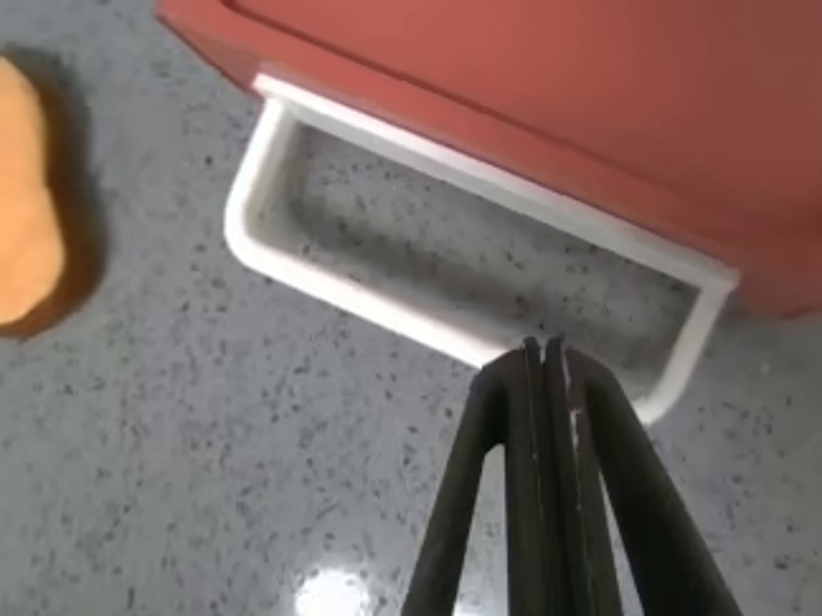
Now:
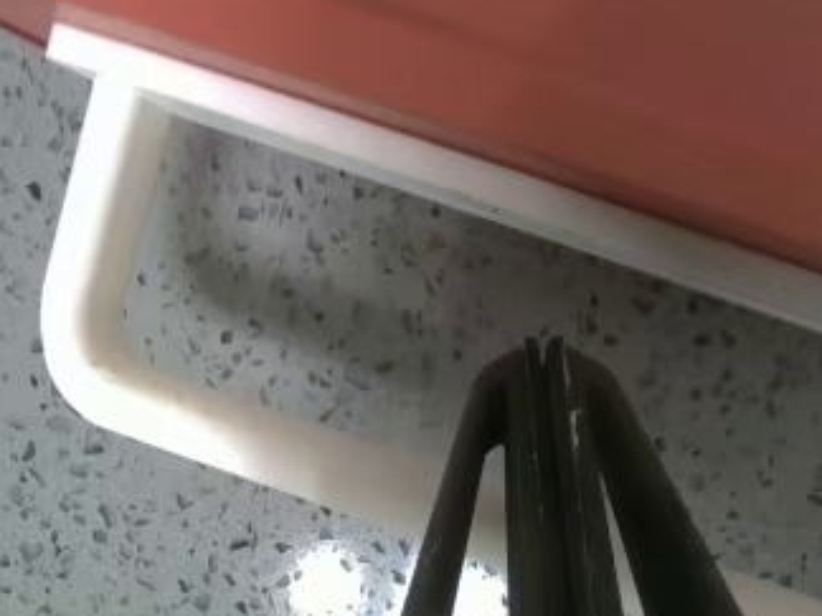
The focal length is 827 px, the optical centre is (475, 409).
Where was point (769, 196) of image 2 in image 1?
[533, 165]
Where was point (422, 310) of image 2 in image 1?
[413, 246]
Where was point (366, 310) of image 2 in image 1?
[382, 243]
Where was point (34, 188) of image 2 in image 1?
[208, 162]
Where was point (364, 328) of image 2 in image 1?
[380, 253]
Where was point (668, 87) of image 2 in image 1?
[498, 122]
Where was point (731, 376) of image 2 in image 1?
[579, 295]
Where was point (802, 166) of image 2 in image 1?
[546, 155]
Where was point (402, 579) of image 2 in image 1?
[386, 398]
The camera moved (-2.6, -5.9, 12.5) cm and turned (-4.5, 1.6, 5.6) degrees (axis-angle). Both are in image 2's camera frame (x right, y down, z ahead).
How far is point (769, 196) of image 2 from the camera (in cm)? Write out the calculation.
Match in image 1: (533, 165)
Lens distortion: small
Corrected for the turn = (533, 165) rotated by (4.5, -1.6, -5.6) degrees = (483, 89)
Parallax in x = 483 - 769 = -286 px
Pixels from centre = 483 - 475 = 8 px
Depth = (focal length × move right - pixels from centre × move ahead) / parallax = (827 × (-2.6) - 8 × 12.5) / (-286) = (-2150.2 - 100) / (-286) = -2250.2 / (-286) = 7.9 cm
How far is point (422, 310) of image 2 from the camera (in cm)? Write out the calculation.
Match in image 1: (413, 246)
Lens distortion: small
Corrected for the turn = (413, 246) rotated by (4.5, -1.6, -5.6) degrees = (369, 185)
Parallax in y = 185 - 310 = -125 px
Pixels from centre = 185 - 409 = -224 px
Depth = (focal length × move down - pixels from centre × move ahead) / parallax = (827 × (-5.9) - (-224) × 12.5) / (-125) = (-4879.3 - (-2800)) / (-125) = -2079.3 / (-125) = 16.6 cm
